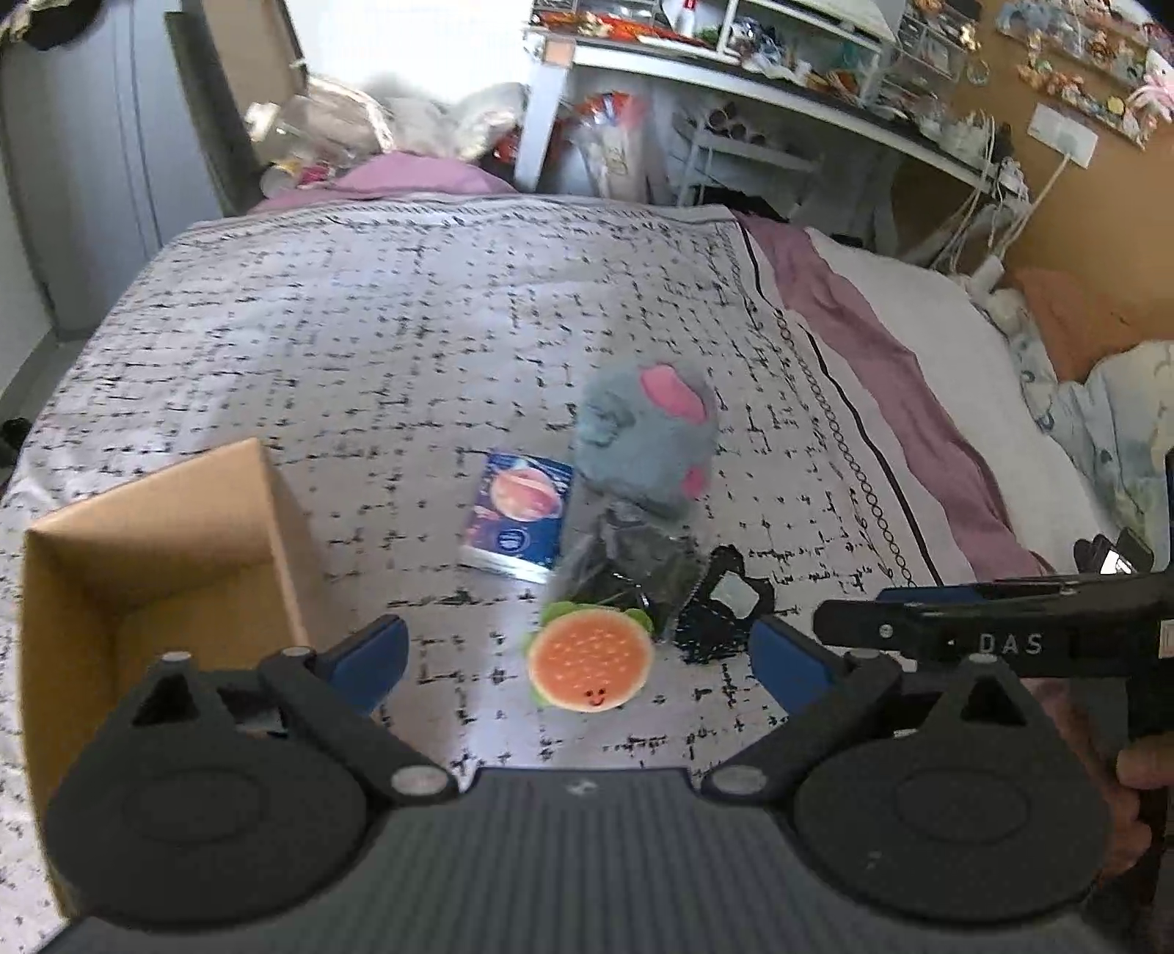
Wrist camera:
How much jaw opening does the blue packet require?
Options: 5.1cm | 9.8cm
5.1cm
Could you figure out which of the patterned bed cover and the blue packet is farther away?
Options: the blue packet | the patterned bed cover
the patterned bed cover
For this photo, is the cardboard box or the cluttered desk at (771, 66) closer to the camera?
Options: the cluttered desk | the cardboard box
the cardboard box
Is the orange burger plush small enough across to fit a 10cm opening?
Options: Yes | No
Yes
